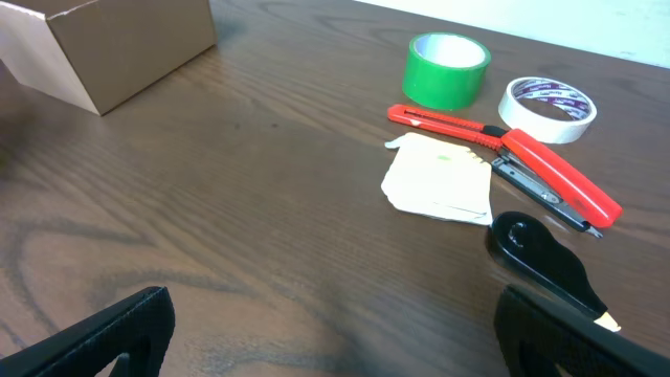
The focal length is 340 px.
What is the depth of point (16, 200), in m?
0.274
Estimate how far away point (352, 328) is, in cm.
21.5
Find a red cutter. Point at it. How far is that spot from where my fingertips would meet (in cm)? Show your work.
Where the fingertips would meet: at (331, 312), depth ~ 9.5 cm
Red cutter: at (529, 165), depth ~ 28.1 cm
Ahead = object depth - fingertip depth = 28.1 - 9.5 = 18.6 cm
Right of the fingertips ~ 16.4 cm
Down from the fingertips ~ -5.2 cm
Distance = sqrt(ahead**2 + right**2 + down**2) = sqrt(18.6**2 + 16.4**2 + (-5.2)**2) = 25.3 cm
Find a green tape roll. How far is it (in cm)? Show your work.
Position in the image: (433, 68)
Opposite edges: (407, 65), (482, 78)
Span in the image = sqrt((482 - 407)**2 + (78 - 65)**2) = 76 px
True span ~ 8.0 cm
Distance from the camera = focal length * true span / span in the image = 340 * 8.0 / 76 = 35.8 cm
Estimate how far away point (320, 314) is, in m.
0.220
